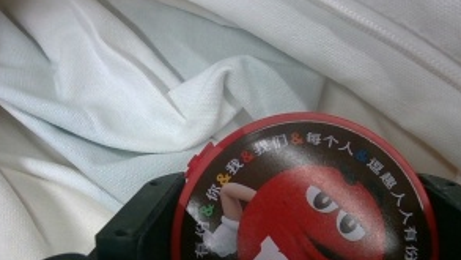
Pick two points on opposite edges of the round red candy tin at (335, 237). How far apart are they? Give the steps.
True size ~ 5.4 cm
Opposite edges: (173, 237), (435, 237)
Size in the image = 435 - 173 = 262 px
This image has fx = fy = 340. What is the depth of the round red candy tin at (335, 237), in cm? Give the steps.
Distance from the camera = focal length * true size / size in the image = 340 * 5.4 / 262 = 7.0 cm
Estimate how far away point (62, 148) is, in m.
0.144
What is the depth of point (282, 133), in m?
0.072
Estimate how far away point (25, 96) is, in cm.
14.2
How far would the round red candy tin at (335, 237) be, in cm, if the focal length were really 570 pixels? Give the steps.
Distance from the camera = focal length * true size / size in the image = 570 * 5.4 / 262 = 11.7 cm
